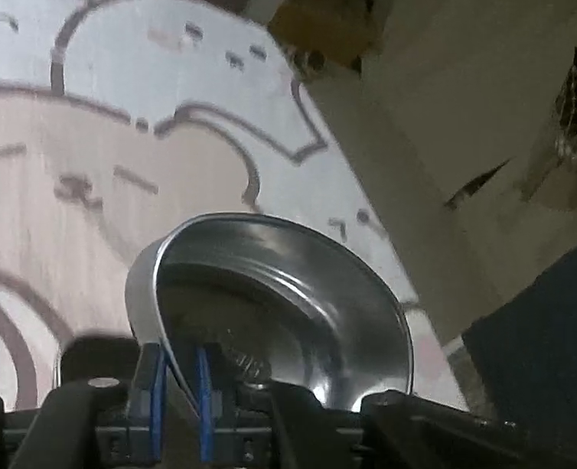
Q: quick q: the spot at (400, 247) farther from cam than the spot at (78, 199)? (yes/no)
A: yes
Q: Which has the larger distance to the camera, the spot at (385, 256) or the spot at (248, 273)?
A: the spot at (385, 256)
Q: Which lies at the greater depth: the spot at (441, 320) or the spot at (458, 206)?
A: the spot at (458, 206)
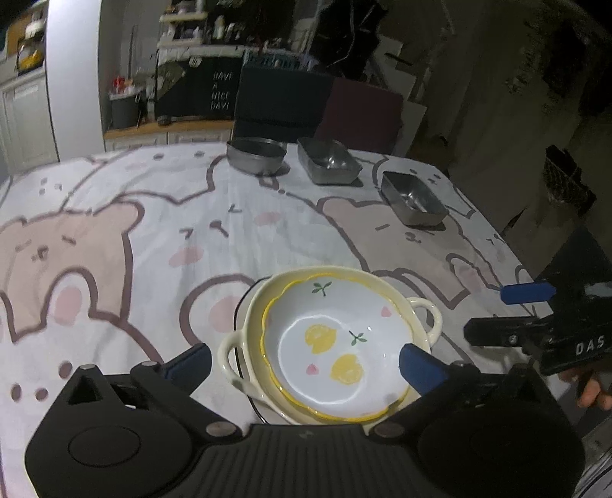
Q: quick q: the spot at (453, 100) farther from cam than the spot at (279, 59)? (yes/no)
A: yes
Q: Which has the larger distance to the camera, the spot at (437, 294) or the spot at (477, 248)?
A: the spot at (477, 248)
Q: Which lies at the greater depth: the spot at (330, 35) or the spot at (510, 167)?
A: the spot at (510, 167)
